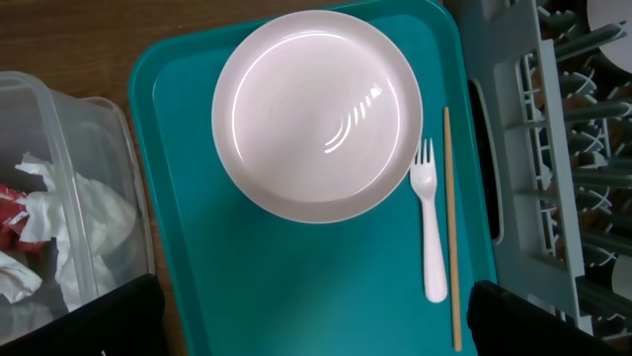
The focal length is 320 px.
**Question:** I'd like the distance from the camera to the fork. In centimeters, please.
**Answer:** 30.3

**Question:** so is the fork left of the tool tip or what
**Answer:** no

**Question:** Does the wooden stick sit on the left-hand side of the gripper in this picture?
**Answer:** no

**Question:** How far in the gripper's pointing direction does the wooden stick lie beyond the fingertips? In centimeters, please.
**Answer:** 19.0

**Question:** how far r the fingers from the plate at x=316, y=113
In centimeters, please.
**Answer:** 22.3

